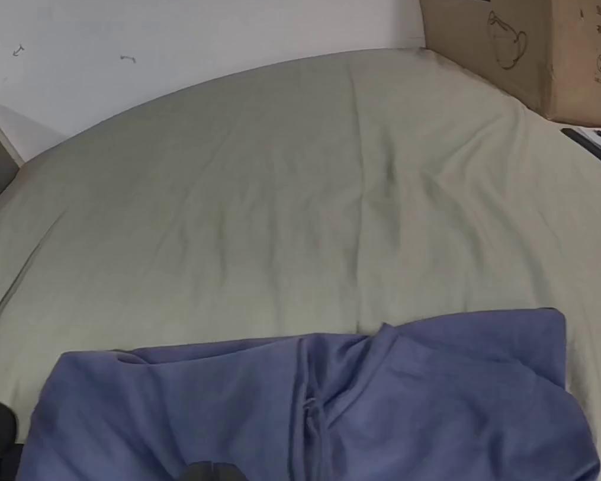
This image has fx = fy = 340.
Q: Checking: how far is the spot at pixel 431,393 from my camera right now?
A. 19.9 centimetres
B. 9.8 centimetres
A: A
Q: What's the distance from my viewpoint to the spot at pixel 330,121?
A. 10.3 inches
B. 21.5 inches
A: B
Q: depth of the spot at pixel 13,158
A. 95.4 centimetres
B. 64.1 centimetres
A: A
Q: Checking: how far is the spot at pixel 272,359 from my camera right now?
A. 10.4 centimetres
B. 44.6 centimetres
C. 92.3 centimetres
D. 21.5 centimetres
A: D
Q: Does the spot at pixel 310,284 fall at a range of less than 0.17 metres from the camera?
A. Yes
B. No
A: B
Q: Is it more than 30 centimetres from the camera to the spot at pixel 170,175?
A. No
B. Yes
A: B
